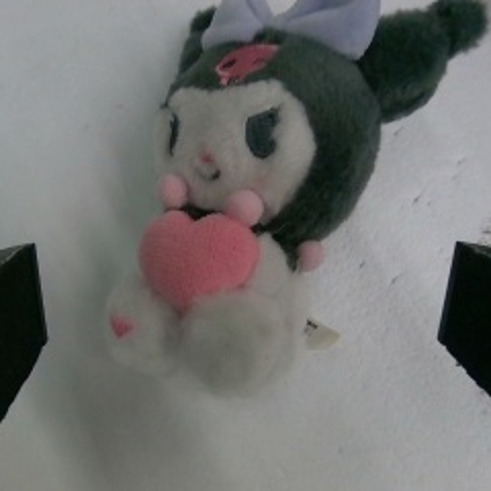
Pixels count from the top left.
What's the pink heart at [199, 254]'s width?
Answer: 0.027 m
